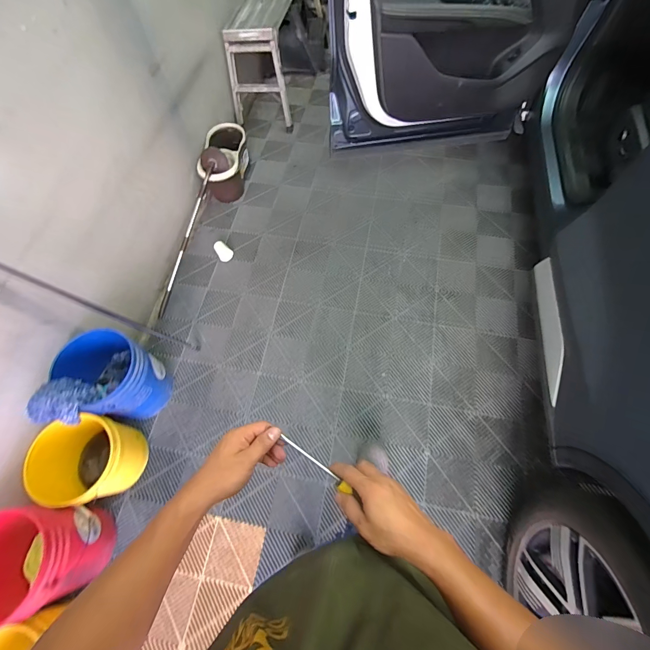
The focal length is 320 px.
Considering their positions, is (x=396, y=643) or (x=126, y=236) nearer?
(x=396, y=643)

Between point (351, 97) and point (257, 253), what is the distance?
0.88 meters

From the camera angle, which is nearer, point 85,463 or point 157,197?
point 85,463

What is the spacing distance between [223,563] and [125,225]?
1.48m

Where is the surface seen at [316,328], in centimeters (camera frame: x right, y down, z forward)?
(-4.4, 2.0, 163.0)

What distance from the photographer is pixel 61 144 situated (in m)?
1.09

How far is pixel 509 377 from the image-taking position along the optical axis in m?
1.51

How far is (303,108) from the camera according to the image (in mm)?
2324

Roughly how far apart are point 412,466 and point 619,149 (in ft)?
5.10

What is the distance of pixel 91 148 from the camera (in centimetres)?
120.7

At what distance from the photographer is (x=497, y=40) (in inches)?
50.84

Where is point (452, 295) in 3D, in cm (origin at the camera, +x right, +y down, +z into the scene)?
(66.9, -15.7, 168.2)

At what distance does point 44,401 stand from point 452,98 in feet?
6.53

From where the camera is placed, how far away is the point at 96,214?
4.235ft

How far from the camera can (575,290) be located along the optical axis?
104.4 centimetres

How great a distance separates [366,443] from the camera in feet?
4.62

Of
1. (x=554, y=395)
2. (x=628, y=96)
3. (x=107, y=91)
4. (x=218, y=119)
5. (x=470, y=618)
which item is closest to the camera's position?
(x=470, y=618)

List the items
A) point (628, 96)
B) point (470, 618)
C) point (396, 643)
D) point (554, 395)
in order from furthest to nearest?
1. point (628, 96)
2. point (554, 395)
3. point (470, 618)
4. point (396, 643)

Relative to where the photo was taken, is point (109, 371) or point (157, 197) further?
point (157, 197)

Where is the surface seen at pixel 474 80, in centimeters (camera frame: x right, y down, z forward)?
(63.1, -103.3, 136.0)

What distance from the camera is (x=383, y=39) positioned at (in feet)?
3.94

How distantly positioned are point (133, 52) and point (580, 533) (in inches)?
91.02

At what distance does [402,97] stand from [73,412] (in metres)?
1.81
